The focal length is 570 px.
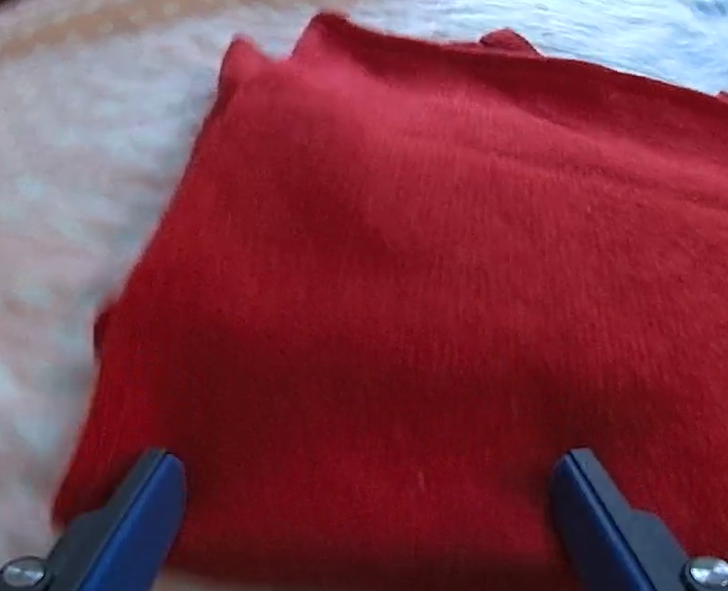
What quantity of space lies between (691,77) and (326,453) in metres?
0.390

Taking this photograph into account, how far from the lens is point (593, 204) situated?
0.180 metres

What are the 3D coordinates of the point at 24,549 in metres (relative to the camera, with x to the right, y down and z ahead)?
(-0.085, 0.063, 0.113)

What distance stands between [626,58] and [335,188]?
301 millimetres

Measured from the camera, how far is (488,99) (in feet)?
0.777

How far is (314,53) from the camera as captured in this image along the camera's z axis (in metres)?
0.249

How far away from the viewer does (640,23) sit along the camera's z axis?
41.3cm

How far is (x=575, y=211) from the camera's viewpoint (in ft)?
0.578

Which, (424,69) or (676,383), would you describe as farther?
(424,69)

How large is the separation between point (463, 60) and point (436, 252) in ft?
0.468

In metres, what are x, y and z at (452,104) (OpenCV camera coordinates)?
(0.036, -0.078, 0.221)

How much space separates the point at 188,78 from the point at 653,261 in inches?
8.96

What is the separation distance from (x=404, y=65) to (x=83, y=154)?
0.150m

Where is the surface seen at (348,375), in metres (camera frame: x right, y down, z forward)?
(-0.004, 0.019, 0.132)

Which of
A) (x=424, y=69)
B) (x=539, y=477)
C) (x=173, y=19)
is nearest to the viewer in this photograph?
(x=539, y=477)

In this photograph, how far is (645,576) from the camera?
0.071 m

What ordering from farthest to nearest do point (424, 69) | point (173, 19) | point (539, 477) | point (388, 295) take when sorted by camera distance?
point (173, 19)
point (424, 69)
point (388, 295)
point (539, 477)

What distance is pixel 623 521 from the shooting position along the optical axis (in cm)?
8.6

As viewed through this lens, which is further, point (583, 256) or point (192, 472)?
point (583, 256)

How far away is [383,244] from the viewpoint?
0.515 ft

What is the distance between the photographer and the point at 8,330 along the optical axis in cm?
15.3

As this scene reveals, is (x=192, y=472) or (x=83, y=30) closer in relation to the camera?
(x=192, y=472)

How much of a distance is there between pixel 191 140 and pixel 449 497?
7.17 inches
